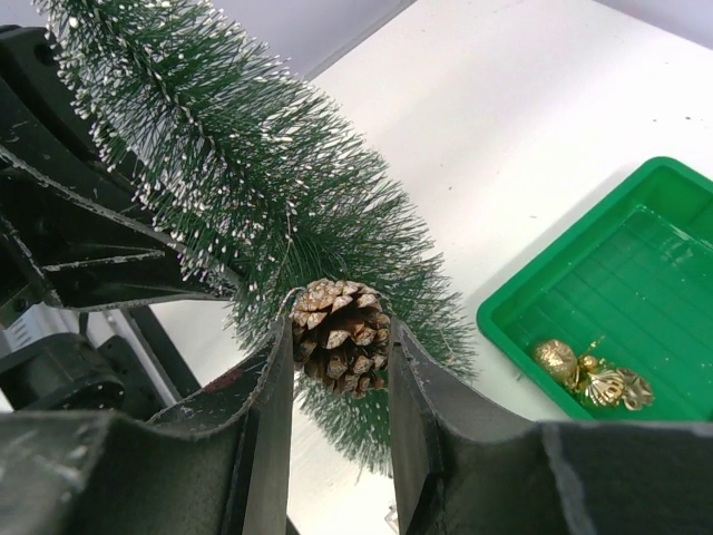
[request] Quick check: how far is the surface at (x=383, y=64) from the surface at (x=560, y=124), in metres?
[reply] 0.254 m.
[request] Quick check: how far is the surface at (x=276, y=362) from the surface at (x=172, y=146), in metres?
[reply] 0.078 m.
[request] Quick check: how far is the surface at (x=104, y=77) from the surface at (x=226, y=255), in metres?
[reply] 0.070 m.
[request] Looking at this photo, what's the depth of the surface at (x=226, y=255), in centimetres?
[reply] 16.6 cm.
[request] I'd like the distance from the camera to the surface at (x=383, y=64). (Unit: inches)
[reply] 24.1 in.
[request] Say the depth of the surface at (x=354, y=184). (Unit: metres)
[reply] 0.159 m.
